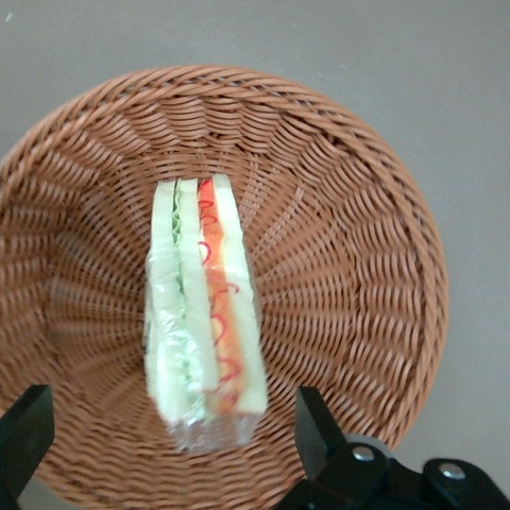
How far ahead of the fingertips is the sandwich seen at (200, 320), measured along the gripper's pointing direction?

3.4 centimeters

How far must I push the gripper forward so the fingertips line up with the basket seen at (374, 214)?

10.0 centimeters

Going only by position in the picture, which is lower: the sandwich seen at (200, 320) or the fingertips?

the fingertips

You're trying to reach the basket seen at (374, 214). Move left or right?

right

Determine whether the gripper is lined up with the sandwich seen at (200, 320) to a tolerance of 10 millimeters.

no

